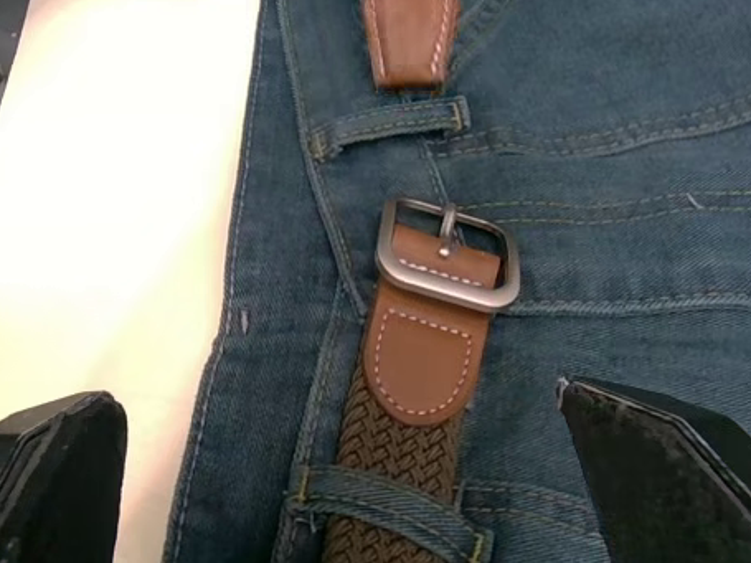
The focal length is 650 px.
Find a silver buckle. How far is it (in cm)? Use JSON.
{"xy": [421, 281], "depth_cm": 17.0}
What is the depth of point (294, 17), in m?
0.241
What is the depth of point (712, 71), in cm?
22.5
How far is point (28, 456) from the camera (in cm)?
7.0
